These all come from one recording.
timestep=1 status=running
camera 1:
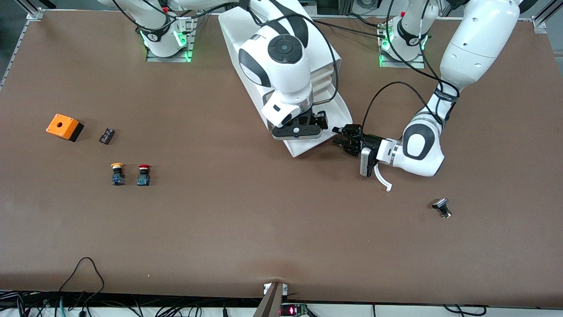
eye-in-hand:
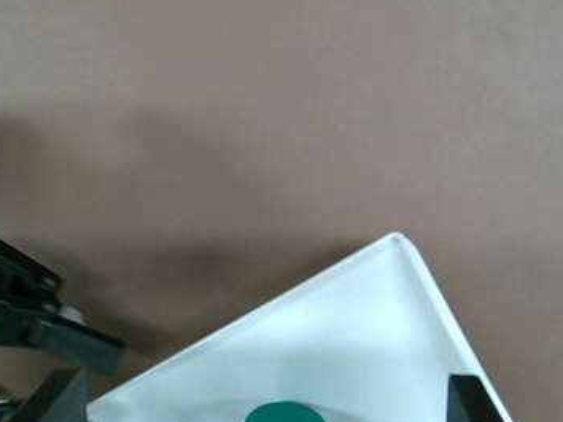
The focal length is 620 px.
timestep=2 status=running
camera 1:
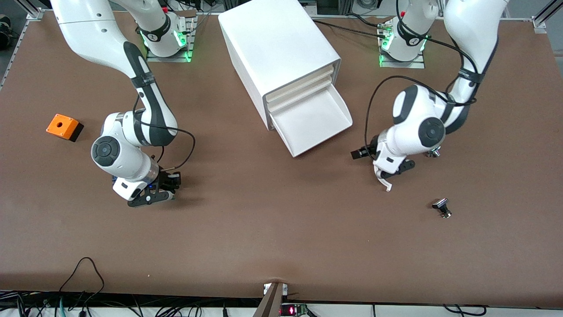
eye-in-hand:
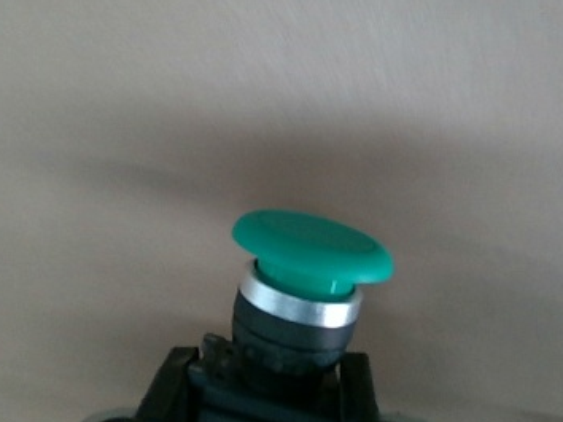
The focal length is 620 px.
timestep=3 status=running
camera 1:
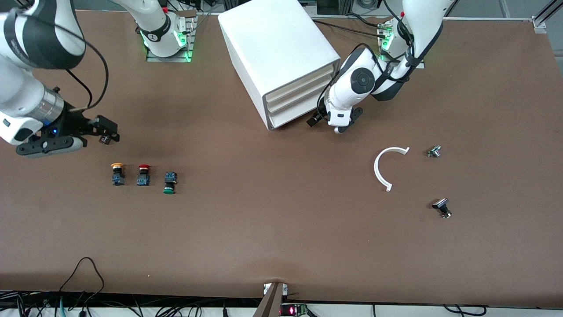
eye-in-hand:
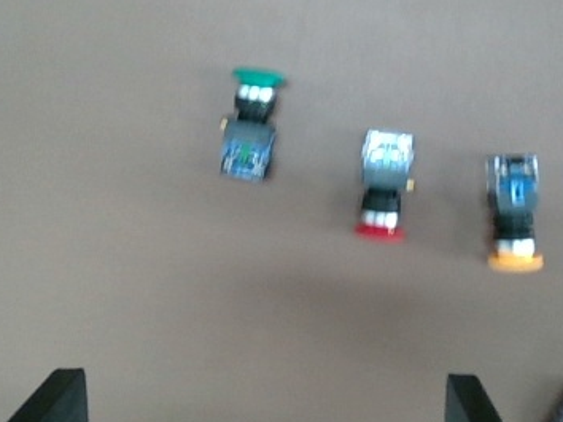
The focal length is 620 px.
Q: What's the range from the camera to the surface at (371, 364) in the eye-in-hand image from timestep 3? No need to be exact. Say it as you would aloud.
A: Four hundred ninety-three millimetres.
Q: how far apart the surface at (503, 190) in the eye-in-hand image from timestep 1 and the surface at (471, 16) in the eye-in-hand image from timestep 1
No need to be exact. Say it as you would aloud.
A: One hundred four millimetres.
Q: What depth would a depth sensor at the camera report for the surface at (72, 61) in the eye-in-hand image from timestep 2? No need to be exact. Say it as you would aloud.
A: Two hundred five millimetres.
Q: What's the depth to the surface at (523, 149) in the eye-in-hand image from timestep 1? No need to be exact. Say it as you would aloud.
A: Three hundred fifty-one millimetres.
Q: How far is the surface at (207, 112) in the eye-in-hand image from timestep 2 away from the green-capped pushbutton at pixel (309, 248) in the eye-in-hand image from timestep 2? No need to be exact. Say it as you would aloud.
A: Seventy-nine millimetres.
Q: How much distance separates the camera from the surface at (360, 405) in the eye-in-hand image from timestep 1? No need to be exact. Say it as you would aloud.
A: Three hundred twenty-one millimetres.
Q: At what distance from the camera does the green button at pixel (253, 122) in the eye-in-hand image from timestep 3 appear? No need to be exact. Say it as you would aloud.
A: Four hundred fifty millimetres.
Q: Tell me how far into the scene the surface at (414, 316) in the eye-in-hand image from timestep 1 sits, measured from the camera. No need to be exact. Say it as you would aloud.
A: Three hundred one millimetres.
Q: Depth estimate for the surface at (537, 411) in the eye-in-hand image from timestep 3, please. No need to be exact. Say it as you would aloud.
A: Four hundred eighty-three millimetres.
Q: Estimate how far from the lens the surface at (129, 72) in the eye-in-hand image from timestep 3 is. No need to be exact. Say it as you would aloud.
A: Four hundred seventy-four millimetres.
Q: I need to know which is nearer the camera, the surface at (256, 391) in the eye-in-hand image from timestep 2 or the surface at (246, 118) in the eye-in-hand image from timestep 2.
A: The surface at (256, 391) in the eye-in-hand image from timestep 2.
